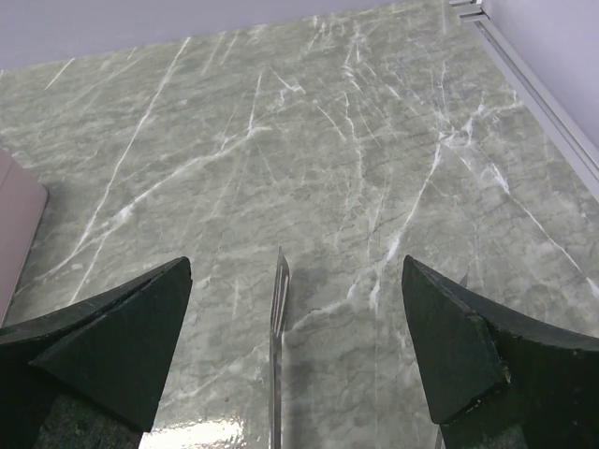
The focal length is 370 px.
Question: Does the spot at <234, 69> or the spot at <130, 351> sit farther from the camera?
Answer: I'd go with the spot at <234, 69>.

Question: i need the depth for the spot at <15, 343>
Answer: Approximately 7 centimetres.

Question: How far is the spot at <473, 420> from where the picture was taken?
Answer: Somewhere near 9 centimetres.

